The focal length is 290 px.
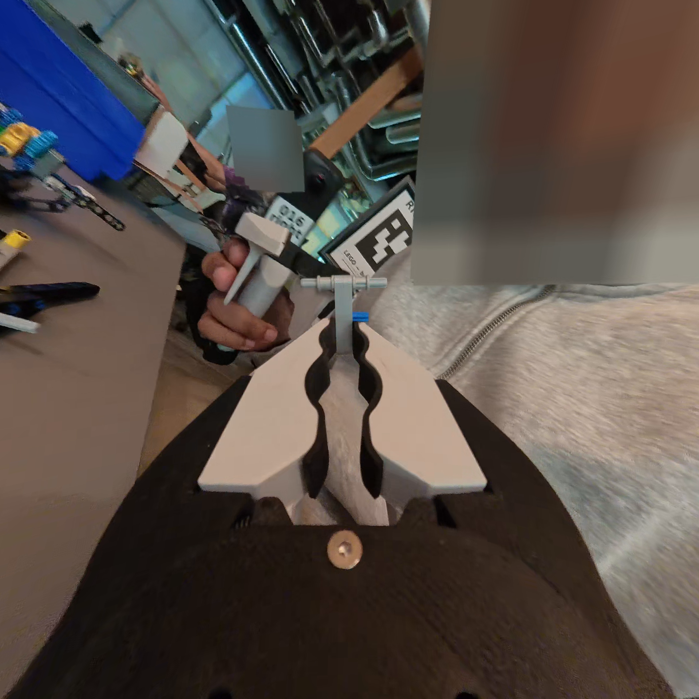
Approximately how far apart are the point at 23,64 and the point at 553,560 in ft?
1.84

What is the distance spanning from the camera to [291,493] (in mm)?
69

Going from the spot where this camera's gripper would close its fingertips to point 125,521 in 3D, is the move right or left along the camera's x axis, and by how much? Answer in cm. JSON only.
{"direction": "left", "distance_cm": 4.4}

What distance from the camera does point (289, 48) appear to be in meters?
4.08

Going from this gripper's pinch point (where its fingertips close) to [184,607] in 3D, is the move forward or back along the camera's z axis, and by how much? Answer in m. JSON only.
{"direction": "back", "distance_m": 0.109}

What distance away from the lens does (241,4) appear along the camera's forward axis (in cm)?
426.3

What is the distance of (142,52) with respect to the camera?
14.891 feet

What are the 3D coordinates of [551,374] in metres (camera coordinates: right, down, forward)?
(0.129, 0.016, 0.188)

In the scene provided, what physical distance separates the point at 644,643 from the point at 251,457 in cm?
21.9

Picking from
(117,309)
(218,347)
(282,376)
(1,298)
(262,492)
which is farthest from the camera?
(218,347)

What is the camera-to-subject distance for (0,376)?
0.12 metres

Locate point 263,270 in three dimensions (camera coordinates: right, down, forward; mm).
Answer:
(-70, -64, 237)

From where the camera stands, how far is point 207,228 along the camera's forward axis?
3.692ft

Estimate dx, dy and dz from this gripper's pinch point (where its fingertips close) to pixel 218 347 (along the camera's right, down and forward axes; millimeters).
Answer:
(-116, 13, 106)

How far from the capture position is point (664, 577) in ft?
0.47

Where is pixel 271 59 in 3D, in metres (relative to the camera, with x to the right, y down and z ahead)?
(-1.218, -4.497, 4.554)

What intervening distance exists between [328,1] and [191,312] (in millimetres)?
4733

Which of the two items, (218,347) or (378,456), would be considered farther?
(218,347)

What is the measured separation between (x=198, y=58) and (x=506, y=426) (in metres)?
7.08

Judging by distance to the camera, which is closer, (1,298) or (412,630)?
(412,630)

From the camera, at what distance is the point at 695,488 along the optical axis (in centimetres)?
14.0

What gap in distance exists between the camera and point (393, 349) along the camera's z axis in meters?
0.11

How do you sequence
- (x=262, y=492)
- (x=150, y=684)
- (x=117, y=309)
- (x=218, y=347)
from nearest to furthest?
(x=150, y=684) < (x=262, y=492) < (x=117, y=309) < (x=218, y=347)

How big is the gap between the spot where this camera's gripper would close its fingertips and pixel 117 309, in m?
0.19

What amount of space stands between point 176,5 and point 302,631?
7343mm

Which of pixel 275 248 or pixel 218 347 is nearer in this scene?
pixel 275 248

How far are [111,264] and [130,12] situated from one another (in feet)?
23.15
